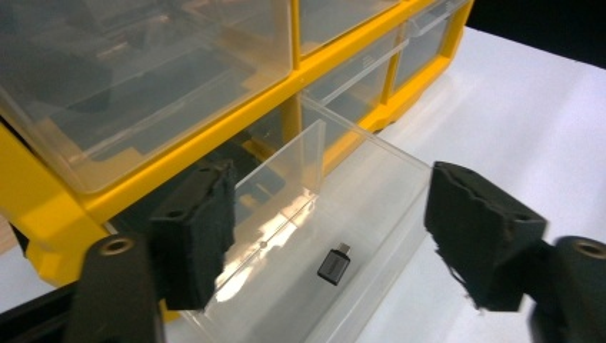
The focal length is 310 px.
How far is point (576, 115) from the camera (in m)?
0.323
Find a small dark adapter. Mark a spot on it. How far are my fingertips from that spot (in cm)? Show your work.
Where the fingertips would meet: at (329, 192), depth ≈ 11.4 cm
Small dark adapter: at (332, 266), depth ≈ 19.1 cm
Forward = object depth − fingertip depth = 19.1 − 11.4 = 7.7 cm
Right of the fingertips ≈ 0.8 cm
Down from the fingertips ≈ 5.1 cm
Total distance = √(forward² + right² + down²) = √(7.7² + 0.8² + 5.1²) = 9.3 cm
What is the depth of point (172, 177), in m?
0.146
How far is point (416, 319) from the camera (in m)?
0.200
